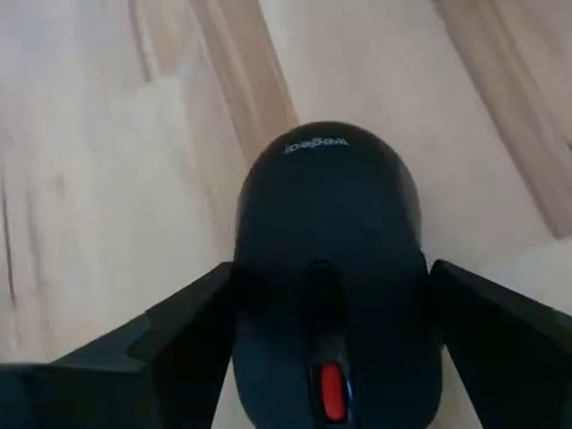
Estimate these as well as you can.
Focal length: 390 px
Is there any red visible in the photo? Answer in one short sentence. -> Yes, there is a small red part in view.
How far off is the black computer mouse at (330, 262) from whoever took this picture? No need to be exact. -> approx. 9 cm
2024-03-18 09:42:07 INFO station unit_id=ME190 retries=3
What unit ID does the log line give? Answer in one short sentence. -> The unit ID is ME190.
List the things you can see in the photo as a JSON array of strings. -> ["computer mouse", "gripper fingers", "wooden surface"]
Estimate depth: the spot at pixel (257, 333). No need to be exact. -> approx. 9 cm
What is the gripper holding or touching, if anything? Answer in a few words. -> a black computer mouse
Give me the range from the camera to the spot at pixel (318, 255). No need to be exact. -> approx. 9 cm
